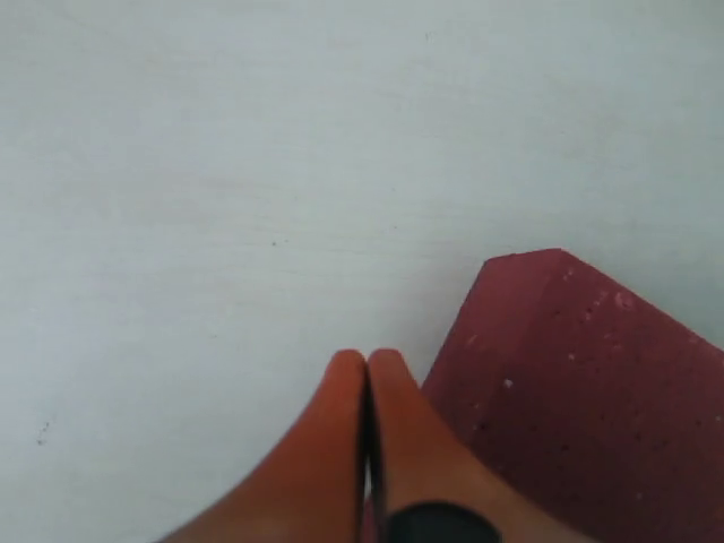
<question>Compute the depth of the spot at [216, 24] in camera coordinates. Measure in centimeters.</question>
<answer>20.1 cm</answer>
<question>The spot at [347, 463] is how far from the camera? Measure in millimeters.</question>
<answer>75 mm</answer>
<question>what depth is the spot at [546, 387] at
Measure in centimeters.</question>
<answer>15.8 cm</answer>
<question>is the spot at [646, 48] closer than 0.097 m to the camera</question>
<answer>No</answer>
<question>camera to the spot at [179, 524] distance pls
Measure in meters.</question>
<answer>0.179 m</answer>
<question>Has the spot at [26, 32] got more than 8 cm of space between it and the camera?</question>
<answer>Yes</answer>
